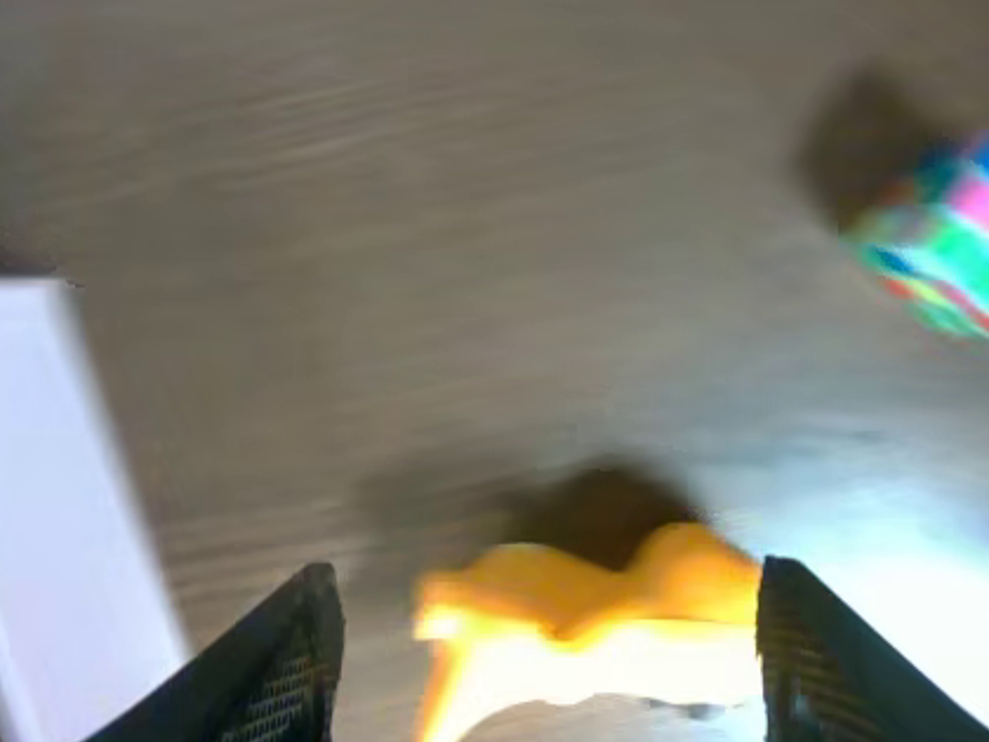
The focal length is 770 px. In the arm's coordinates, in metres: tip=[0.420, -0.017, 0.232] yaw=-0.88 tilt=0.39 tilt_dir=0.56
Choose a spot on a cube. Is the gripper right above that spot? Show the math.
Cube: pixel (985, 241)
Where the gripper would land: (503, 379)
Gap right in the picture ≈ 0.179 m
Gap up in the picture ≈ 0.057 m
Picture right, in the arm's axes = (cos(yaw), sin(yaw)) = (cos(-0.88), sin(-0.88)) = (0.637, -0.771)
Picture up, in the arm's axes = (-sin(yaw), cos(yaw)) = (0.771, 0.637)
Move = gap right * picture right + gap up * picture up = 0.179 * (0.637, -0.771) + 0.057 * (0.771, 0.637) = (0.158, -0.102) m
New position = tip + move = (0.420, -0.017) + (0.158, -0.102) = (0.578, -0.119) m
Length of the move = sqrt(0.158^2 + (-0.102)^2) = 0.188 m
Lined up (within 0.02 m)? 0.188 >= 0.02, so no
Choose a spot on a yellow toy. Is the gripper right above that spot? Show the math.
Yellow toy: pixel (549, 630)
Where the gripper would land: (503, 379)
Gap right in the picture ≈ 0.016 m
Gap up in the picture ≈ -0.086 m
Picture right, in the arm's axes = (cos(yaw), sin(yaw)) = (cos(-0.88), sin(-0.88)) = (0.637, -0.771)
Picture up, in the arm's axes = (-sin(yaw), cos(yaw)) = (0.771, 0.637)
Move = gap right * picture right + gap up * picture up = 0.016 * (0.637, -0.771) + (-0.086) * (0.771, 0.637) = (-0.056, -0.067) m
New position = tip + move = (0.420, -0.017) + (-0.056, -0.067) = (0.364, -0.084) m
Length of the move = sqrt((-0.056)^2 + (-0.067)^2) = 0.087 m
Lined up (within 0.02 m)? 0.087 >= 0.02, so no
